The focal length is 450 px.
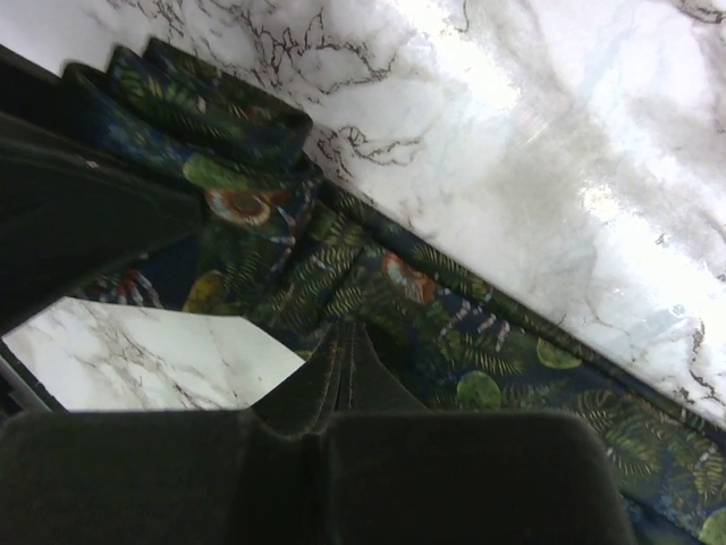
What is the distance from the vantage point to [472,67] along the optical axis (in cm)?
13.7

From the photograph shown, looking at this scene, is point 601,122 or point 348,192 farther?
point 348,192

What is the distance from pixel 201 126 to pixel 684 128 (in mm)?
133

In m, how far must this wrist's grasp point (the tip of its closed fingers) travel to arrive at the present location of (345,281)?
0.019

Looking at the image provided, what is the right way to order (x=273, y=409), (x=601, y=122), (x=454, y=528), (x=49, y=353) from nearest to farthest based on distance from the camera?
(x=454, y=528) → (x=273, y=409) → (x=601, y=122) → (x=49, y=353)

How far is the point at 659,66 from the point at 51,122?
0.160 metres

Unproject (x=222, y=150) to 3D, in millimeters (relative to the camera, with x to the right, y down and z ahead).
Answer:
(-36, -31, 111)

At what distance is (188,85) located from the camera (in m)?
0.103

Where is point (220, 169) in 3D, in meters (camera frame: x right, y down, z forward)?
(-0.036, -0.026, 0.110)

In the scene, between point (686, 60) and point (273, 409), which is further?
point (686, 60)

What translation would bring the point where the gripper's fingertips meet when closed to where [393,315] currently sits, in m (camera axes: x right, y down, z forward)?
(0.015, -0.006, 0.007)

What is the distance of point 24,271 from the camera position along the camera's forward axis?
97 mm

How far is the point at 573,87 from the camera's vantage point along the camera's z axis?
0.132m

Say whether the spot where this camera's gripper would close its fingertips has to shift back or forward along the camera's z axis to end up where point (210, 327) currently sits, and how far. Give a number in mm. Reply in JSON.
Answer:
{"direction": "forward", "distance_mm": 39}

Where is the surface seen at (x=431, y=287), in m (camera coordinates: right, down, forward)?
(0.022, 0.004, 0.152)

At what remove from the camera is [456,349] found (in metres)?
0.154

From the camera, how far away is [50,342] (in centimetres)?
21.5

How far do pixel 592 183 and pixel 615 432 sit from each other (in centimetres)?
8.3

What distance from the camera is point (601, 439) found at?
0.488 ft

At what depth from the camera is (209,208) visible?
0.390 feet

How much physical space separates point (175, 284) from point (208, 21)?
95 mm

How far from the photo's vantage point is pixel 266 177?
0.119 metres

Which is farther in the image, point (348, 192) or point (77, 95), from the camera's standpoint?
point (348, 192)

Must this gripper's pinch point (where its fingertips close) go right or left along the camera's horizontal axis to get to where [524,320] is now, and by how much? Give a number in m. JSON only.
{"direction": "right", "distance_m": 0.060}

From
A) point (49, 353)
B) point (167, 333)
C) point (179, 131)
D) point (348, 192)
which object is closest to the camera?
point (179, 131)

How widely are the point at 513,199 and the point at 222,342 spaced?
0.423 feet

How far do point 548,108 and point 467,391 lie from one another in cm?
9.6
